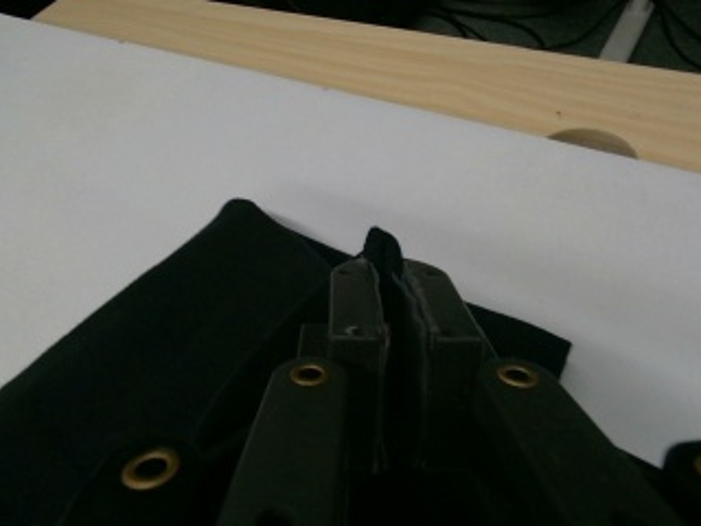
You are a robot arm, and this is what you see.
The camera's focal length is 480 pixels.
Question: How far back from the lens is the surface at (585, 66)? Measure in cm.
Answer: Roughly 28.9 cm from the viewpoint.

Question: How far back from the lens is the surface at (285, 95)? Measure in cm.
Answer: Roughly 29.1 cm from the viewpoint.

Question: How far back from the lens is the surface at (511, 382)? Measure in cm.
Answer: Roughly 7.0 cm from the viewpoint.

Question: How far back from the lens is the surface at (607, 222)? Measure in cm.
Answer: Roughly 20.0 cm from the viewpoint.

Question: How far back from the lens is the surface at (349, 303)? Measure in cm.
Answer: Roughly 9.2 cm from the viewpoint.

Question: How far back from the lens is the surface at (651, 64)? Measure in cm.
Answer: Roughly 121.5 cm from the viewpoint.

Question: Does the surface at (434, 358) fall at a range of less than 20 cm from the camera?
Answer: yep

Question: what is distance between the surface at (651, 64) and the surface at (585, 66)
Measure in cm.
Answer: 117.6 cm or so.

